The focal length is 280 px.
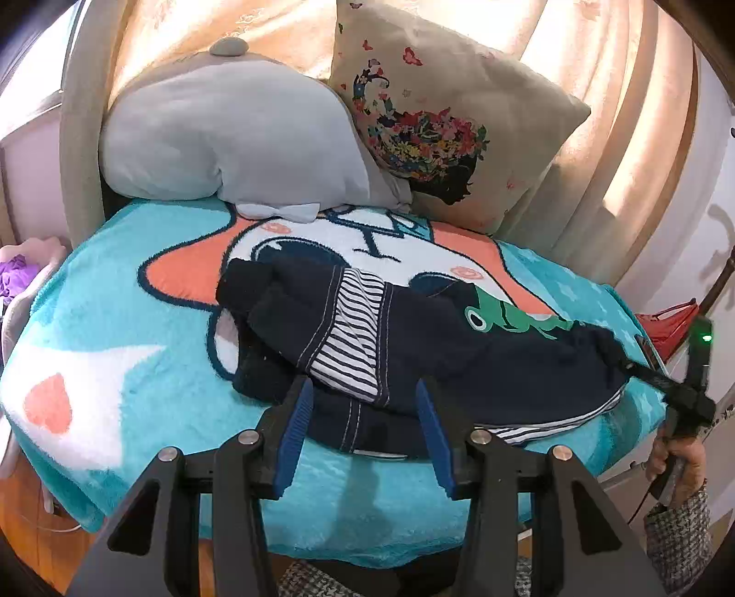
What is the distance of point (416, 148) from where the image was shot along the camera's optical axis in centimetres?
32.2

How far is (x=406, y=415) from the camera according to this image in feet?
0.551

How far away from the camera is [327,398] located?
16.1 centimetres

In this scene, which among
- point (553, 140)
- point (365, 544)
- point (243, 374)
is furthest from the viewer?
point (553, 140)

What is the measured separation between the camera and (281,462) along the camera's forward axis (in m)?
0.069

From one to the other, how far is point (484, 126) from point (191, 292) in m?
0.372

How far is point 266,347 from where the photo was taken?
169mm

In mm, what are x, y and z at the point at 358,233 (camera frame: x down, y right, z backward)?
(-94, -9, -343)

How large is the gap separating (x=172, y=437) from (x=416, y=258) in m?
0.307

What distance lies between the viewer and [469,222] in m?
0.436

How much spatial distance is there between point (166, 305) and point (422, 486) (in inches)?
8.90

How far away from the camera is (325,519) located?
0.123 metres

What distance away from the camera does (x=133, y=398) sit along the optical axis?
12.9 centimetres

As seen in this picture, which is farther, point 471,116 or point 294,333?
point 471,116

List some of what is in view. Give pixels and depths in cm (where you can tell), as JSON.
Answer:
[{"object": "grey plush pillow", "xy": [230, 138], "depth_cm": 24.1}, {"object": "turquoise blanket", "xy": [115, 331]}, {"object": "floral cushion", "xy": [441, 115], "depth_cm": 27.6}]

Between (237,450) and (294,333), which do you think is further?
(294,333)

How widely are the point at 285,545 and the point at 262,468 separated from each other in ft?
0.307

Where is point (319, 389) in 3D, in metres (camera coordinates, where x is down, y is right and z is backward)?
(0.049, -0.028, -0.164)
